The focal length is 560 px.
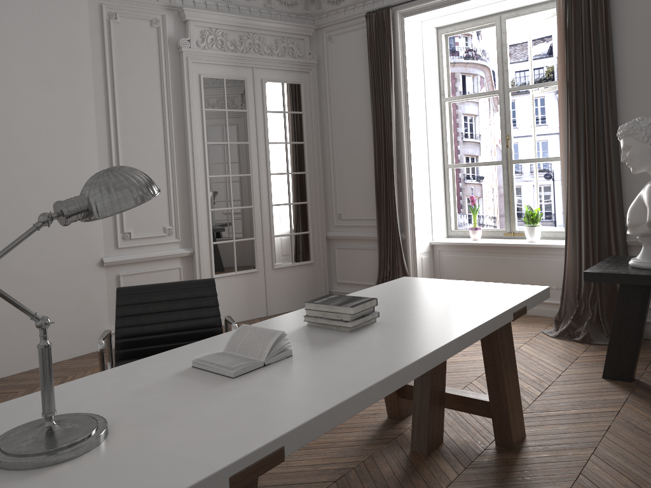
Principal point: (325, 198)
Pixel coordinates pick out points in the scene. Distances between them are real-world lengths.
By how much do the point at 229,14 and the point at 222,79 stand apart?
25.7 inches

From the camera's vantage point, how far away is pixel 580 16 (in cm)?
457

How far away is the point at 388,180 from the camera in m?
5.80

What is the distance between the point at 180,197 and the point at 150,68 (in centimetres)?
126

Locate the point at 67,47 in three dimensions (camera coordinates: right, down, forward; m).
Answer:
(-2.23, -1.30, 4.84)

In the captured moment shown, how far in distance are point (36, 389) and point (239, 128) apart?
2992mm

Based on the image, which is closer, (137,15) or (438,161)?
(137,15)

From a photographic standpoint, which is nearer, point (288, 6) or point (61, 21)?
point (61, 21)

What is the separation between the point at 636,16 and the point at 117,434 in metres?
4.66

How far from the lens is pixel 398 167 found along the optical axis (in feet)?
19.1

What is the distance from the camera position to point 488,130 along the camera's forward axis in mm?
8720

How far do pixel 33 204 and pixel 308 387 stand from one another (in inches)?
148

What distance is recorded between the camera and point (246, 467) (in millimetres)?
1297

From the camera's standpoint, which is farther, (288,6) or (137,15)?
(288,6)

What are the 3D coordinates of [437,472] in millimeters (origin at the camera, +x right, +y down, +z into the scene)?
(517, 1270, 2604)

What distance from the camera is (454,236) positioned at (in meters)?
6.22

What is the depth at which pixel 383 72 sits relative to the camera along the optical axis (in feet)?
18.9

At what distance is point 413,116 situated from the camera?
19.0ft

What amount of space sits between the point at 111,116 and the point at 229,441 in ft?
14.1

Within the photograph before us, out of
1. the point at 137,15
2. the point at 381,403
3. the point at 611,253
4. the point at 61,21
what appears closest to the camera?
the point at 381,403

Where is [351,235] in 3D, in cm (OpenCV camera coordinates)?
(29, 41, 620)

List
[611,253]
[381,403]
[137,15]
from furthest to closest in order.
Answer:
[137,15], [611,253], [381,403]

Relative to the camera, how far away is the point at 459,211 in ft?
29.4
